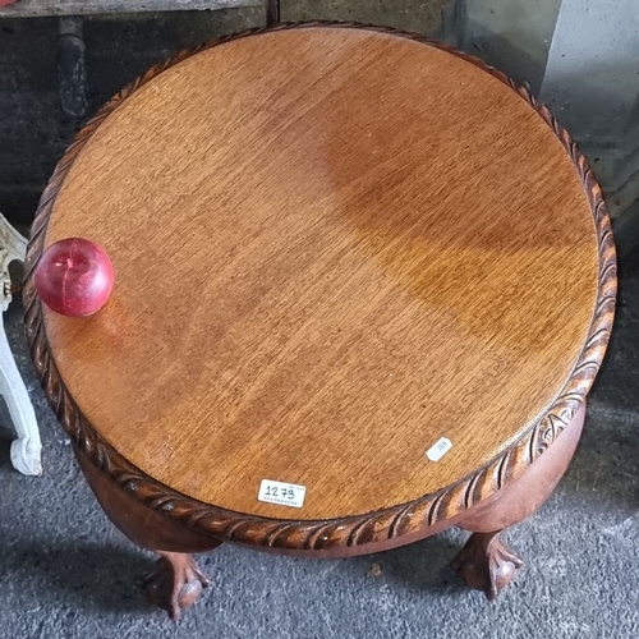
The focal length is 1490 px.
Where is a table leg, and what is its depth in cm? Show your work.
Pixel: (513, 510)
Endpoints: (467, 582), (584, 405)
Size in pixels = sqrt((584 - 467)^2 + (582 - 405)^2) = 212 px
Physical size ≈ 23.5 cm
Distance from the camera = focal length * physical size / size in pixels = 1490 * 23.5 / 212 = 165.2 cm
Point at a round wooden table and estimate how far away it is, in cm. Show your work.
Pixel: (326, 300)
Endpoints: (40, 372), (607, 229)
Size in pixels = sqrt((607 - 40)^2 + (372 - 229)^2) = 585 px
Physical size ≈ 60.8 cm
Distance from the camera = focal length * physical size / size in pixels = 1490 * 60.8 / 585 = 154.9 cm
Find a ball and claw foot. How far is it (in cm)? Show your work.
Pixel: (487, 564)
Endpoints: (464, 546), (509, 580)
Size in pixels = sqrt((509 - 464)^2 + (580 - 546)^2) = 56 px
Physical size ≈ 7.3 cm
Distance from the camera = focal length * physical size / size in pixels = 1490 * 7.3 / 56 = 194.2 cm
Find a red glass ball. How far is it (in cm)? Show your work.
Pixel: (74, 277)
Endpoints: (72, 238), (77, 316)
Size in pixels = sqrt((77 - 72)^2 + (316 - 238)^2) = 78 px
Physical size ≈ 7.9 cm
Distance from the camera = focal length * physical size / size in pixels = 1490 * 7.9 / 78 = 150.9 cm
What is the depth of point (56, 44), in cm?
210.4
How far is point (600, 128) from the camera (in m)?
1.990
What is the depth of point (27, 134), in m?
2.235
